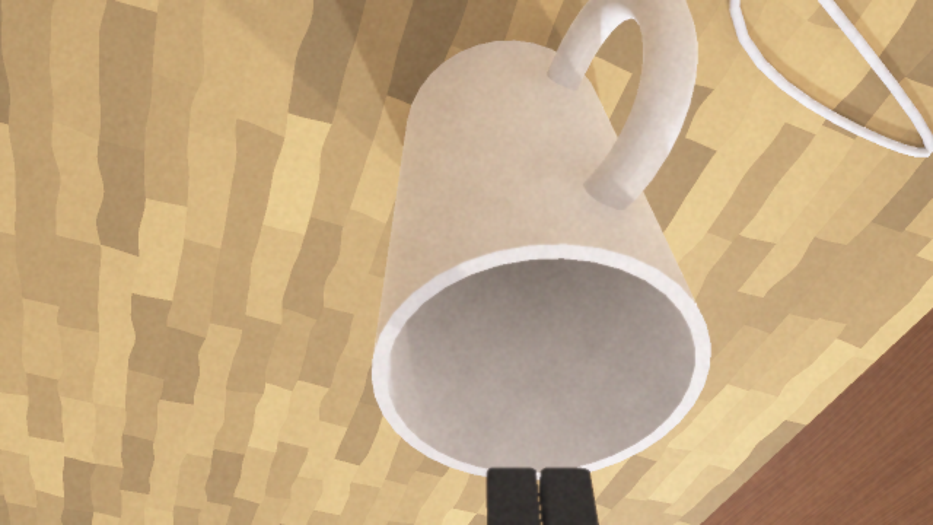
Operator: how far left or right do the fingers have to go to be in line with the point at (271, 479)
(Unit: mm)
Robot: Approximately 120 mm left.
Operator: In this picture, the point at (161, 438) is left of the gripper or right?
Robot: Confirmed: left.
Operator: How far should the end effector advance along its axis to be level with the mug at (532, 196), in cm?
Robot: About 4 cm, forward only.
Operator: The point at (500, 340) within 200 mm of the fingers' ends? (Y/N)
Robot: Y
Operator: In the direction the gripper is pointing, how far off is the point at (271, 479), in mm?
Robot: Still 134 mm.
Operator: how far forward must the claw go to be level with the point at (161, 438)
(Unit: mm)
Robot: Around 132 mm to go.
